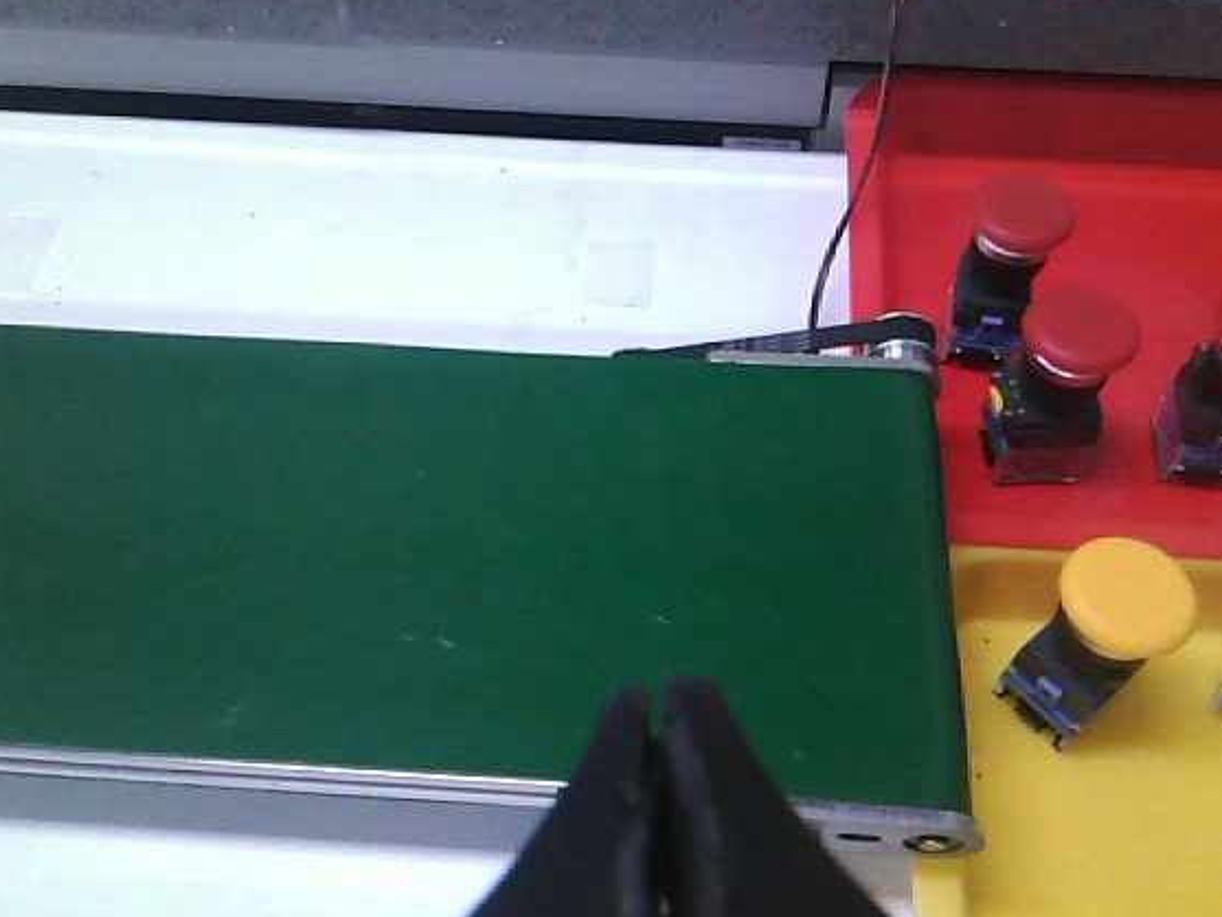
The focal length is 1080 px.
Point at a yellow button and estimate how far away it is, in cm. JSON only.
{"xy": [1128, 597], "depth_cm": 30.9}
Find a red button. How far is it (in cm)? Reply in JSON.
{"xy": [1025, 216], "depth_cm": 39.5}
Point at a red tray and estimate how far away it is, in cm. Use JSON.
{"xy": [1212, 187], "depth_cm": 50.9}
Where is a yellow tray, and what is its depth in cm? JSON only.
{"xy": [1104, 911], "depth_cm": 33.4}
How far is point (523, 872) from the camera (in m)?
0.078
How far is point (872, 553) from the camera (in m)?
0.328
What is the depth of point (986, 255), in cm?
40.4
